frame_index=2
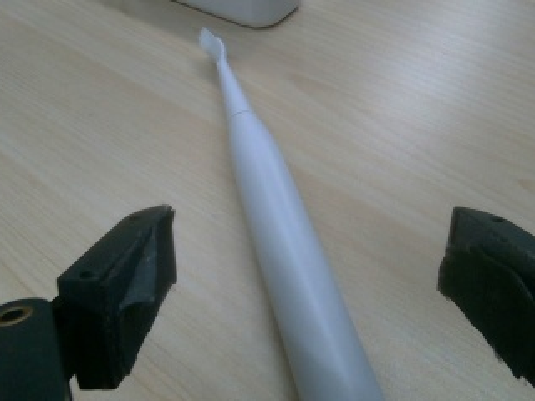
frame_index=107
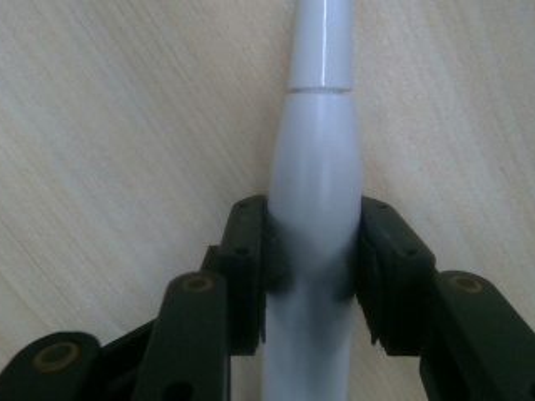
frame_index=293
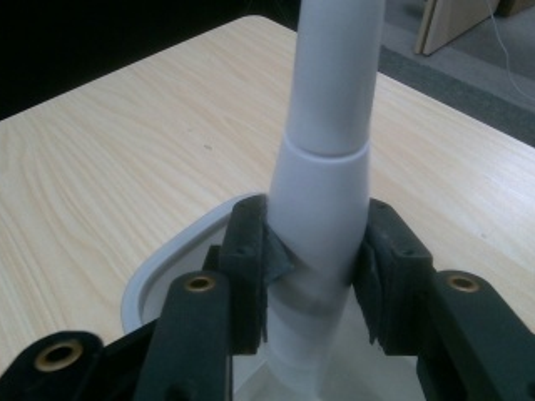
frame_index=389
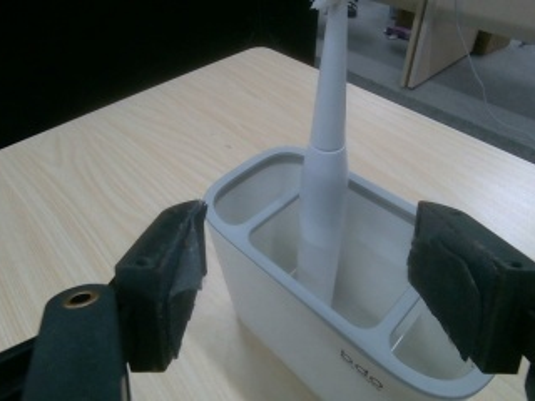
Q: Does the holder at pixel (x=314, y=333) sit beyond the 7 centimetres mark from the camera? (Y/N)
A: Y
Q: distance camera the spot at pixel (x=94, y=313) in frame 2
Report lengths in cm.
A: Maybe 6.5 centimetres.
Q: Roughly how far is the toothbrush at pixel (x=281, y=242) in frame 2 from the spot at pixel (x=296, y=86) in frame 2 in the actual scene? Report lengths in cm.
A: Approximately 12.1 centimetres.
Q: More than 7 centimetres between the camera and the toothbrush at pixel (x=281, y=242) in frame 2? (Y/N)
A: Y
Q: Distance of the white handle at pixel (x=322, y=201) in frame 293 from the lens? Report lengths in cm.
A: The depth is 7.9 centimetres.
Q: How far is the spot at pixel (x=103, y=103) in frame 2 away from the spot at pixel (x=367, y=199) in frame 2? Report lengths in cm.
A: The distance is about 16.0 centimetres.
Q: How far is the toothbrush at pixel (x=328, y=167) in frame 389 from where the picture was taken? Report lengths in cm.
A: It's roughly 16.2 centimetres from the lens.
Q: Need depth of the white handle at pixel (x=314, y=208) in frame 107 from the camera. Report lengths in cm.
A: The depth is 8.0 centimetres.
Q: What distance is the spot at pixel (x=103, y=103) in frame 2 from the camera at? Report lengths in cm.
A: 21.4 centimetres, roughly.
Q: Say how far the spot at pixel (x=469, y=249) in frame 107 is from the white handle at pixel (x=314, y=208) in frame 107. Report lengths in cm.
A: About 6.6 centimetres apart.
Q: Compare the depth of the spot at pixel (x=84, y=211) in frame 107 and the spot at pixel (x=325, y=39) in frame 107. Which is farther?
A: The spot at pixel (x=84, y=211) in frame 107 is the farther one.
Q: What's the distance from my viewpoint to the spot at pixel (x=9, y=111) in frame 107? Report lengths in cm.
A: Depth: 10.9 centimetres.
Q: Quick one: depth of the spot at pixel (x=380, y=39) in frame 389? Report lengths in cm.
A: Somewhere near 214.3 centimetres.
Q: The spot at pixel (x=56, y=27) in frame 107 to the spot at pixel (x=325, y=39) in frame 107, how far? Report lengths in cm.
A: Around 7.8 centimetres, point to point.
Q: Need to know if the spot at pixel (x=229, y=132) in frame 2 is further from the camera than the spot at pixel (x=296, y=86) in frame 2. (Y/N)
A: N
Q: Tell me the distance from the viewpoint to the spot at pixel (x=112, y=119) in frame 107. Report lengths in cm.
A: It's 10.9 centimetres away.
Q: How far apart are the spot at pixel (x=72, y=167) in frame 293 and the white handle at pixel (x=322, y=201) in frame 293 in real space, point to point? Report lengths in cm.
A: My estimate is 31.5 centimetres.
